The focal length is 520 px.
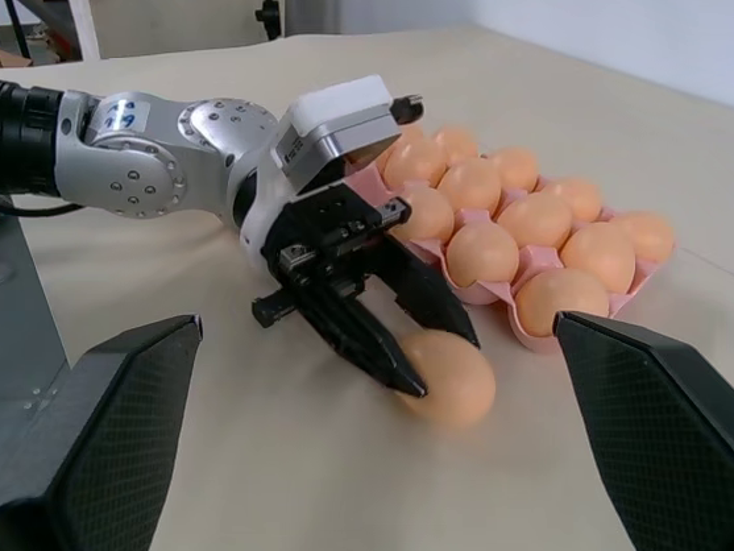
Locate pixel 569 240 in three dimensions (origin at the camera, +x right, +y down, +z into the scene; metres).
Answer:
(0.118, -0.020, 0.305)

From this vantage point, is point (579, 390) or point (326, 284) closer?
point (579, 390)

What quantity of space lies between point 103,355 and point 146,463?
1.7 cm

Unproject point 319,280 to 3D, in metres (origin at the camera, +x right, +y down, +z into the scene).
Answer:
(-0.022, 0.002, 0.235)

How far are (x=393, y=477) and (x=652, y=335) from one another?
158 mm

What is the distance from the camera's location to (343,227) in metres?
0.237

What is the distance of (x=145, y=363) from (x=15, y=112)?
0.766 ft

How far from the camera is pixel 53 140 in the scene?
0.247 m

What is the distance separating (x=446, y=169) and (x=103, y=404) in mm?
334

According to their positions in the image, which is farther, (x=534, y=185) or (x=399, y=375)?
(x=534, y=185)

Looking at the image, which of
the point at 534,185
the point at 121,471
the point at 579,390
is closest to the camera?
the point at 121,471

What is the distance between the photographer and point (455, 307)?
25.4 centimetres

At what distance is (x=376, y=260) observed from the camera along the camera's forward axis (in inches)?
10.65

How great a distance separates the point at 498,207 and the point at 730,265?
0.165m

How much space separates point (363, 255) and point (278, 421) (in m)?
0.090

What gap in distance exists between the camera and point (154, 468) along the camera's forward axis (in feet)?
0.251

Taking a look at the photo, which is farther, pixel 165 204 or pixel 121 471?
pixel 165 204

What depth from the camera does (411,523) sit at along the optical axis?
0.200 metres

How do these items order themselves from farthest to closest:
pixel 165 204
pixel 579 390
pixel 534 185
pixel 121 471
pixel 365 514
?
1. pixel 534 185
2. pixel 165 204
3. pixel 365 514
4. pixel 579 390
5. pixel 121 471

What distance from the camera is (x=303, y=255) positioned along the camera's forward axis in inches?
9.13

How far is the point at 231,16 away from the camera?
0.981 meters

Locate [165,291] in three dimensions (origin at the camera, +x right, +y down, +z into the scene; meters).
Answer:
(-0.122, 0.010, 0.310)

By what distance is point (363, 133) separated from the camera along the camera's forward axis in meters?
0.200
